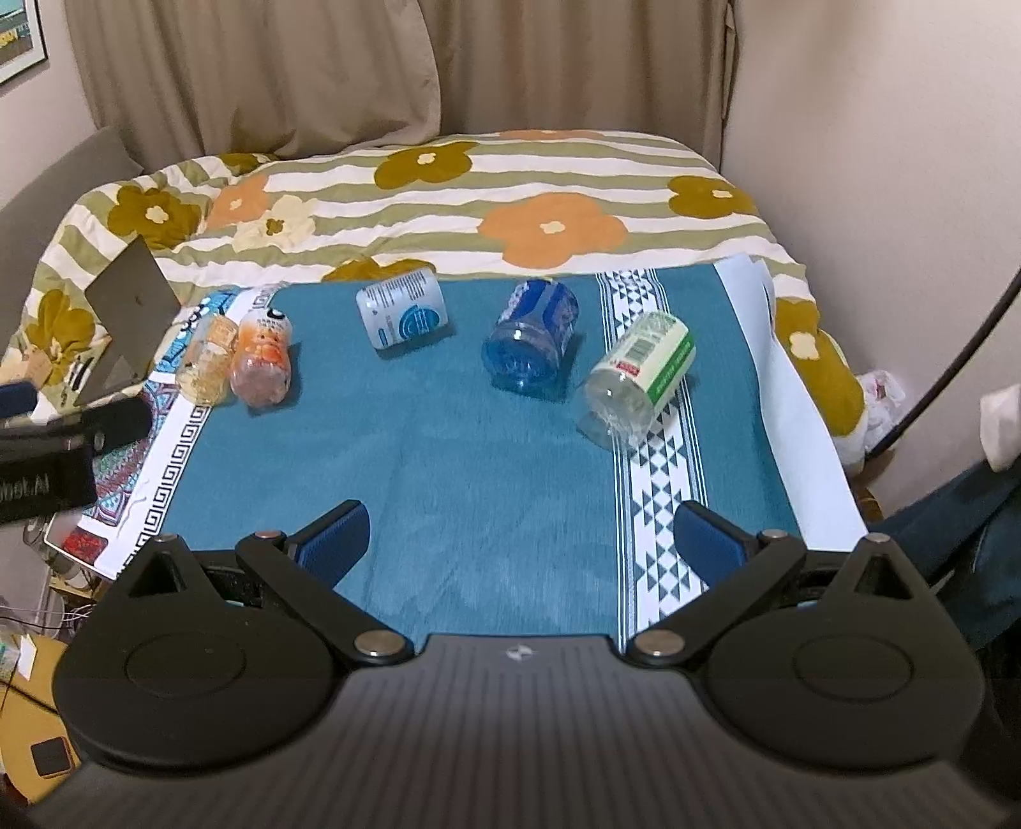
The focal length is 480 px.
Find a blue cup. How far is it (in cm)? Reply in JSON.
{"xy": [533, 338], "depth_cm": 37.6}
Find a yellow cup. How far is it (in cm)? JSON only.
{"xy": [206, 364], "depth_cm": 39.3}
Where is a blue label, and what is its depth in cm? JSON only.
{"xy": [408, 319], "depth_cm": 43.0}
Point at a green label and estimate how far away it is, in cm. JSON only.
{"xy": [639, 377], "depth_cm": 33.9}
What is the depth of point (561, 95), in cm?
132.5
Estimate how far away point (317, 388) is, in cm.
43.2
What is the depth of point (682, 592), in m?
0.292
